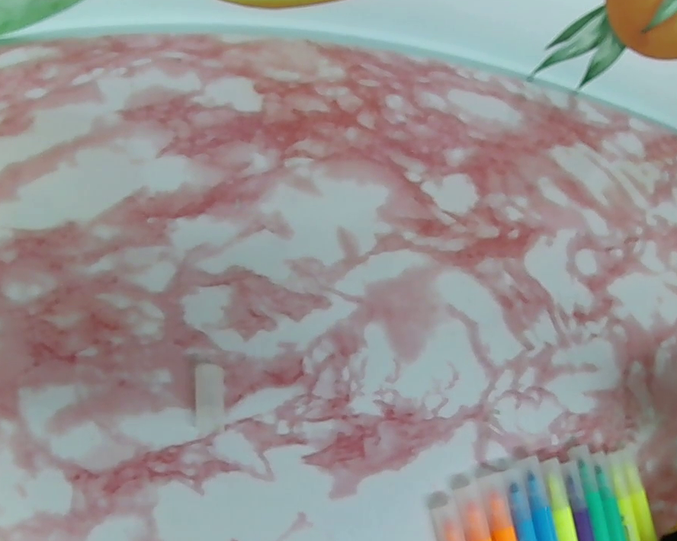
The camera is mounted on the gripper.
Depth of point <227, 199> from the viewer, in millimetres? 337 millimetres
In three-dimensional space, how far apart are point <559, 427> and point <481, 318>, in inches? 3.8 inches
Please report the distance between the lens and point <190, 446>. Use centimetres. 25.8 centimetres
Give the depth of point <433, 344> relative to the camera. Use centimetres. 33.1 centimetres
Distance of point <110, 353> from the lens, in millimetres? 268 millimetres
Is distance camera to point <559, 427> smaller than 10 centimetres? No
